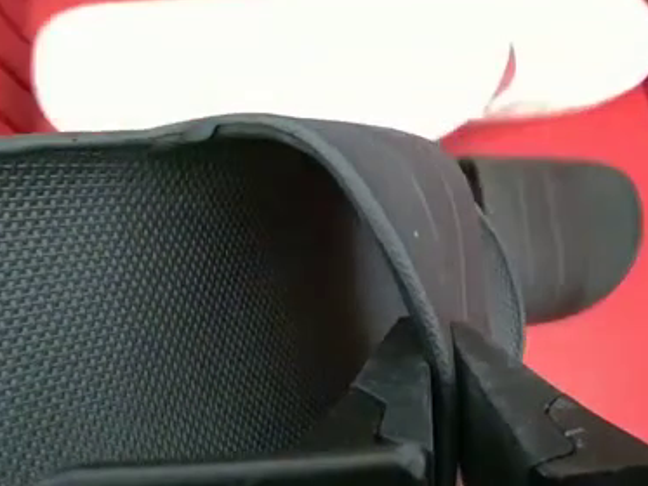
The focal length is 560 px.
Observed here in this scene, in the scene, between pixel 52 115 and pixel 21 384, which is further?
pixel 52 115

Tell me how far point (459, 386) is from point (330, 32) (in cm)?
24.0

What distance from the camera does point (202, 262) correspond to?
0.481 feet

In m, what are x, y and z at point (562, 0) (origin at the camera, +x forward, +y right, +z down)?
(0.316, 0.140, -0.143)

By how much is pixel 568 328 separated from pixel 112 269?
0.28 m

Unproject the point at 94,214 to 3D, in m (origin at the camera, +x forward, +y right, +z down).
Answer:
(0.140, -0.054, -0.007)

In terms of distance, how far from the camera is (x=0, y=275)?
138mm

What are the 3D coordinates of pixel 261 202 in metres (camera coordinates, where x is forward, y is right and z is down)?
(0.147, -0.016, -0.010)

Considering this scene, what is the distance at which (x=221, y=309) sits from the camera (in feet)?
0.49

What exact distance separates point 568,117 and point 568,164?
0.177 ft

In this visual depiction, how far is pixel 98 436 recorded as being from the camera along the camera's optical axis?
145mm

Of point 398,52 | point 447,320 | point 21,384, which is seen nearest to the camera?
point 447,320

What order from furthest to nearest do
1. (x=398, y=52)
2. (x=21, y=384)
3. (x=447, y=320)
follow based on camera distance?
(x=398, y=52)
(x=21, y=384)
(x=447, y=320)

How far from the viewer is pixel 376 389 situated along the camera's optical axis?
7.4cm

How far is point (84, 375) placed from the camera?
14.4 cm

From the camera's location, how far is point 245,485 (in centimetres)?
3.5

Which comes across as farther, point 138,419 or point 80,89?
point 80,89

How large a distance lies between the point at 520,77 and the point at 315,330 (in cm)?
21.6

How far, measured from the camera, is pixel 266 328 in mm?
153

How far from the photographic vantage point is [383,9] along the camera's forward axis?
287 mm

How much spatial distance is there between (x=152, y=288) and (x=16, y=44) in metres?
0.25

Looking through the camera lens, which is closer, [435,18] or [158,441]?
[158,441]
